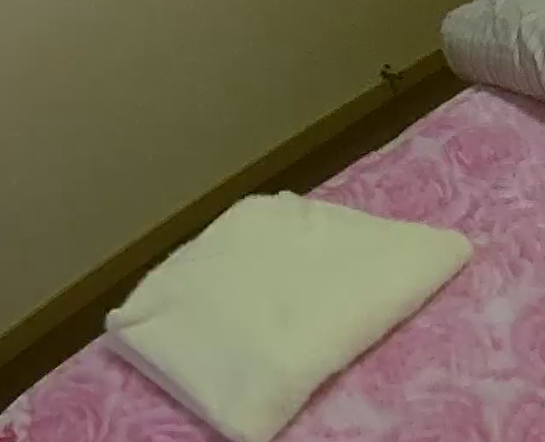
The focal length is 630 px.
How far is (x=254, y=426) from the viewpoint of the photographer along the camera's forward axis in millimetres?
529

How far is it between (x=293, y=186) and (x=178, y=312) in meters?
1.25

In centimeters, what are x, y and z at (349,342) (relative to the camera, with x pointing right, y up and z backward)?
(7.2, -11.2, -58.4)

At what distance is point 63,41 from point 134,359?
984 millimetres

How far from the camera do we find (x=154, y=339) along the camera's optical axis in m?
0.61

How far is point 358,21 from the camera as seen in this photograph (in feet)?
6.26

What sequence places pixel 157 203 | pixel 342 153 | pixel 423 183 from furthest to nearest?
pixel 342 153 → pixel 157 203 → pixel 423 183

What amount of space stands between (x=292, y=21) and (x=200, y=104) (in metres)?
0.36

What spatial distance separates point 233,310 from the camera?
0.61 metres

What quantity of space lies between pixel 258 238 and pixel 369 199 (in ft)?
0.61

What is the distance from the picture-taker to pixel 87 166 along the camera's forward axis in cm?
152.4

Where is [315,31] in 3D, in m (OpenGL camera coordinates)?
(0.125, 0.559, -1.819)

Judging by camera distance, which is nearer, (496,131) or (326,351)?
(326,351)

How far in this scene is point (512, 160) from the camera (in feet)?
2.69

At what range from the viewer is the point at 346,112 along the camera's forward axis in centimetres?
200.9

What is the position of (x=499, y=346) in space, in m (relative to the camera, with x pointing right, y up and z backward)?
(0.224, -0.118, -0.591)

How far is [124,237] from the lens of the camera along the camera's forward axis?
1.67 m

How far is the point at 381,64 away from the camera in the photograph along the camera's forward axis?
203.9 centimetres

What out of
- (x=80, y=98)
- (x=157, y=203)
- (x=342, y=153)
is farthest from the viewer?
(x=342, y=153)

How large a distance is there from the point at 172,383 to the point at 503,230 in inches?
16.46

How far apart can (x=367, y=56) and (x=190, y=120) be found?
65.9 centimetres

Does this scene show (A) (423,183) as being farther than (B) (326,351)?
Yes

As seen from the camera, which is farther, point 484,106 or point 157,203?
point 157,203
